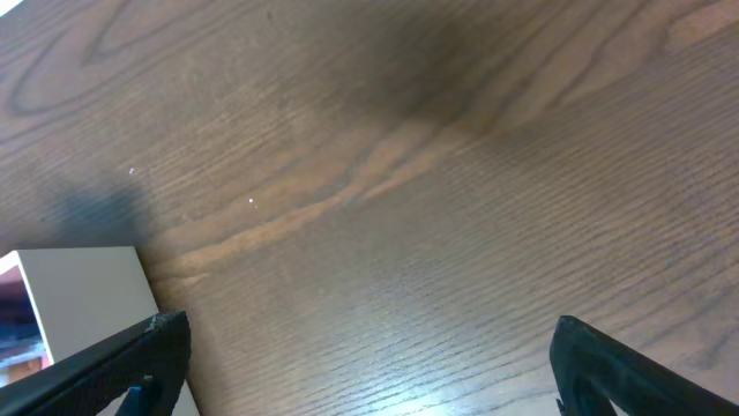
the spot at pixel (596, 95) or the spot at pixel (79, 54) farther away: The spot at pixel (79, 54).
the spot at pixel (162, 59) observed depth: 33.3 centimetres.
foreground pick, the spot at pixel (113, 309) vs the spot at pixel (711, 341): The spot at pixel (711, 341).
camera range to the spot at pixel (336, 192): 28.4 centimetres.
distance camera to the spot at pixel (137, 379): 7.7 centimetres.
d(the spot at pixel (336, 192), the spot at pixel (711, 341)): 25.3 centimetres.
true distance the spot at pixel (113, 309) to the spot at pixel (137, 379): 24.9 centimetres.
